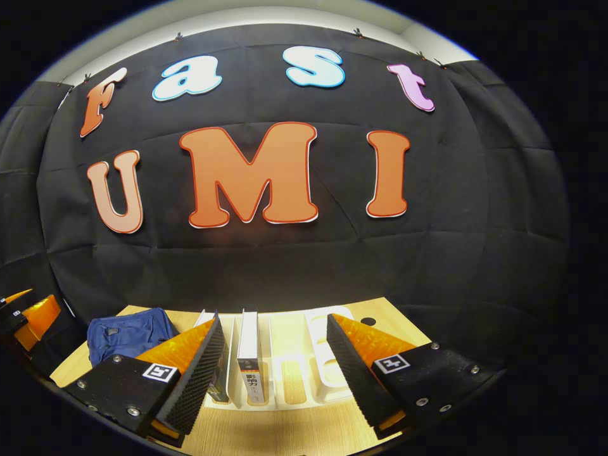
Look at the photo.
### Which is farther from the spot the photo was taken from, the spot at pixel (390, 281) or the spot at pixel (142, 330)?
The spot at pixel (390, 281)

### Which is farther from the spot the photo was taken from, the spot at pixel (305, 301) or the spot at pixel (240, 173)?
The spot at pixel (305, 301)

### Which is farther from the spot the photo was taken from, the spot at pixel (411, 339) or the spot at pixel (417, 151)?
The spot at pixel (417, 151)

